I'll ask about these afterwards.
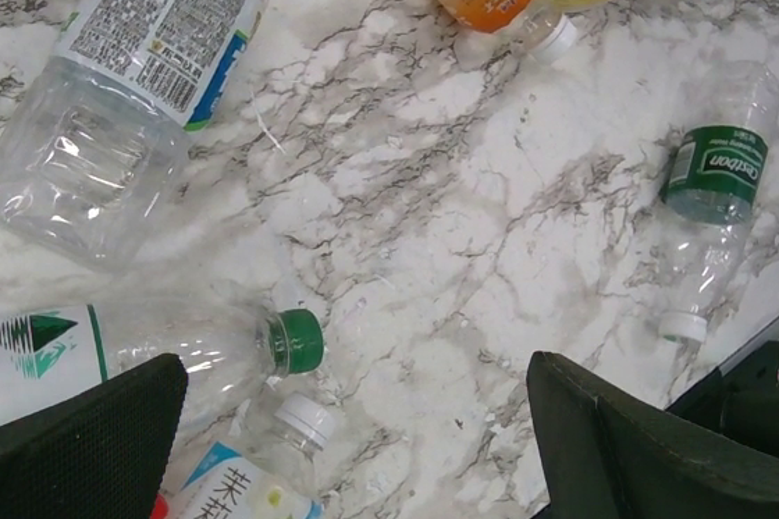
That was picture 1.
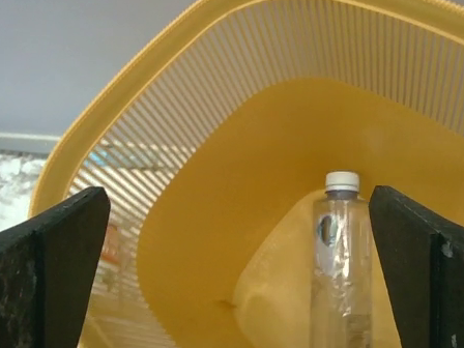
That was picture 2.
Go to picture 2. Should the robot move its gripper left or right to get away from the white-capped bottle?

left

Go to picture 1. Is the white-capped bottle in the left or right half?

left

